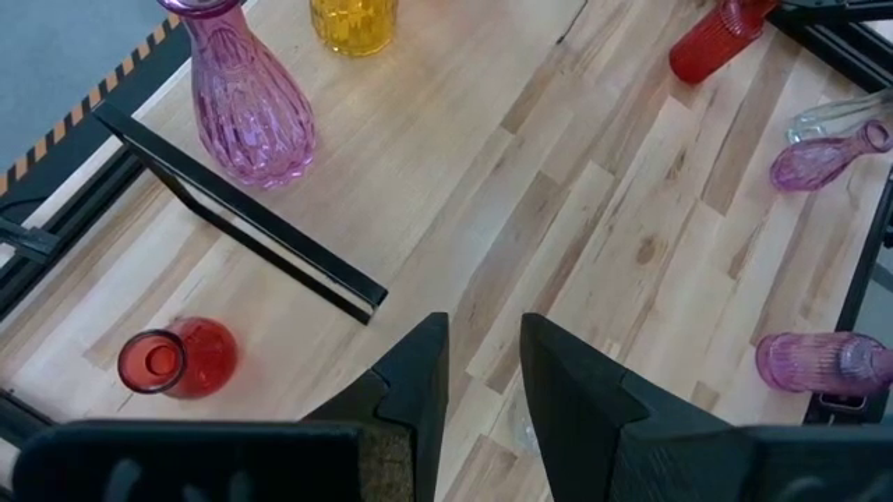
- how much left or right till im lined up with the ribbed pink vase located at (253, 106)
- 11.4 centimeters left.
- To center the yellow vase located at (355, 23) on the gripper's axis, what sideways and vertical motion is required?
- 7.4 centimeters left and 9.9 centimeters up.
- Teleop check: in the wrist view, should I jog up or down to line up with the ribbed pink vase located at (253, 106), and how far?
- 4.8 centimeters up.
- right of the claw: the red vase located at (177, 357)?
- No.
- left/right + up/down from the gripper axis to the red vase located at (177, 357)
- 20.0 centimeters left and 11.9 centimeters down.
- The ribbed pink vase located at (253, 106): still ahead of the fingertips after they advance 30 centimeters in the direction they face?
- No.
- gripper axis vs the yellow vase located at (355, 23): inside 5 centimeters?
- No.
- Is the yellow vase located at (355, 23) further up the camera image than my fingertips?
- Yes.
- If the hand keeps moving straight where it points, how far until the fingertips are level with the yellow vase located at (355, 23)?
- 24.1 centimeters.
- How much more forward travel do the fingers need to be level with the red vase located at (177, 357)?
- 17.2 centimeters.
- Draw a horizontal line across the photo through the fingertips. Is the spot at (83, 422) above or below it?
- Below.
